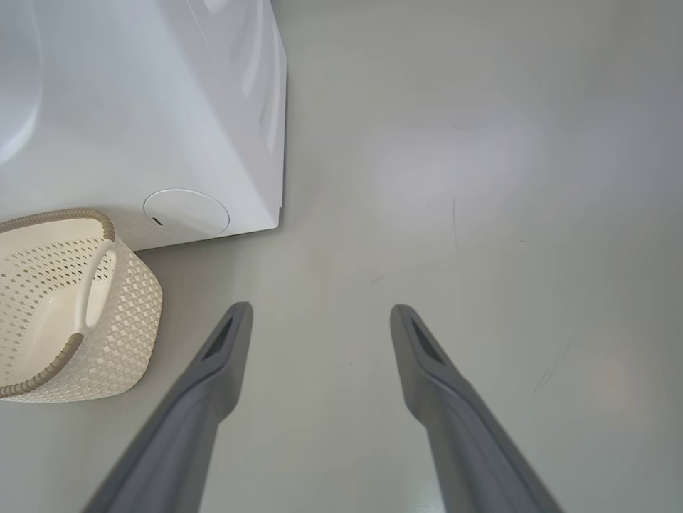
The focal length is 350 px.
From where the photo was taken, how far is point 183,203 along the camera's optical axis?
399mm

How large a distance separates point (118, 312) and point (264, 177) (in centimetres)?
21.9

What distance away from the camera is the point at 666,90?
47.4 centimetres

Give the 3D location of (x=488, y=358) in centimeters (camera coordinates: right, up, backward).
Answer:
(14.2, -9.9, -35.3)

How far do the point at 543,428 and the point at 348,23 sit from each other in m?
0.740

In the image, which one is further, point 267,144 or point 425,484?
point 267,144

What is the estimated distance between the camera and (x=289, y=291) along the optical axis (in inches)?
16.70

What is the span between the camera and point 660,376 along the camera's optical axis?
32.3 centimetres

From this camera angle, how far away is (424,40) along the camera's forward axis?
621 mm

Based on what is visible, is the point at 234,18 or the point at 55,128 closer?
the point at 55,128

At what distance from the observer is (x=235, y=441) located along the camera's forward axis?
350 millimetres

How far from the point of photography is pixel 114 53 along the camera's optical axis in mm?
242

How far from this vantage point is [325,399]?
0.357 metres

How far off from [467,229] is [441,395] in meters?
0.379

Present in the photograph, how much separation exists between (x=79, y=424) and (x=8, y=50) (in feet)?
1.299

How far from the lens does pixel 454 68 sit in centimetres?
57.0

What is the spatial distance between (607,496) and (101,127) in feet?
1.752

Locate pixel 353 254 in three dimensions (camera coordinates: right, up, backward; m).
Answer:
(0.014, 0.003, -0.434)

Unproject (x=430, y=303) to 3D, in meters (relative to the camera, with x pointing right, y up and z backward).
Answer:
(0.096, -0.051, -0.389)

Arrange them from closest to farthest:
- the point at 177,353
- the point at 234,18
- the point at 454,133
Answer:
the point at 234,18
the point at 177,353
the point at 454,133

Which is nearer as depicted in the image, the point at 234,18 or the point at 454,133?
the point at 234,18

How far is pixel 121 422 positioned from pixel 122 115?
33.5cm

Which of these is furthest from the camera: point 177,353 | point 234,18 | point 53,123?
point 177,353
